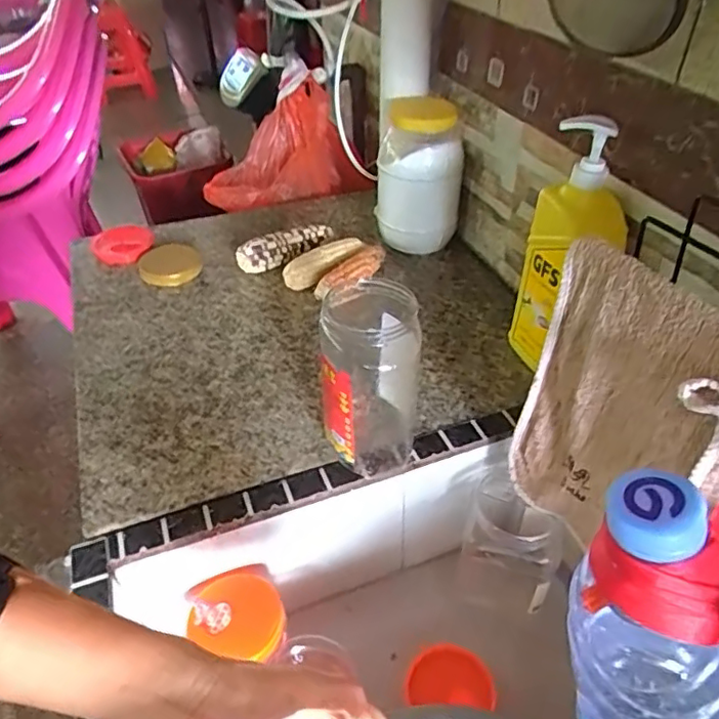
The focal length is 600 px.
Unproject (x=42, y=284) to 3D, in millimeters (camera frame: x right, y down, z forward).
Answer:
(-718, -170, 1364)

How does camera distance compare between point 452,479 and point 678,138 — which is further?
point 452,479

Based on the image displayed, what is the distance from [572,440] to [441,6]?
2.022 feet

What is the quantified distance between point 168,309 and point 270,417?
0.248 metres

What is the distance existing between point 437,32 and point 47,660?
84.5cm

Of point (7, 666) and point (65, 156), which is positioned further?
point (65, 156)

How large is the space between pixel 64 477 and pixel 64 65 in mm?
902

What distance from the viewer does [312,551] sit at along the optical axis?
650 millimetres

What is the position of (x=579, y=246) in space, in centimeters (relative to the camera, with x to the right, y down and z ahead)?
(15.9, -8.2, 43.6)

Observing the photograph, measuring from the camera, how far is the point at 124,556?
54.7 centimetres

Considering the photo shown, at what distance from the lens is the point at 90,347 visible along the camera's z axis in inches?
29.65

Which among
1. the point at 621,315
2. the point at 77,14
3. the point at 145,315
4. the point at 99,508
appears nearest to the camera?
the point at 621,315

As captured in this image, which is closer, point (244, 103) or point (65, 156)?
point (65, 156)

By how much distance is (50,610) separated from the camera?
1.073 ft

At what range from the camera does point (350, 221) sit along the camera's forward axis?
0.984 metres

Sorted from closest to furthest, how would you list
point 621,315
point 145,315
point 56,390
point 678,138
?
point 621,315, point 678,138, point 145,315, point 56,390

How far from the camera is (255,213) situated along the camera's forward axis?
3.341ft

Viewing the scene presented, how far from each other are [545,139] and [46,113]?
1020 millimetres

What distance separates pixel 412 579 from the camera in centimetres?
71.1

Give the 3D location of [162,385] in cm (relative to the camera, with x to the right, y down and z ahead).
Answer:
(-23.1, 3.1, 70.6)

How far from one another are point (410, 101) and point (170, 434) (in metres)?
0.564

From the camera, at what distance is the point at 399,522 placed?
68.1 cm

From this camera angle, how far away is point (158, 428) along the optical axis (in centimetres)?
65.3
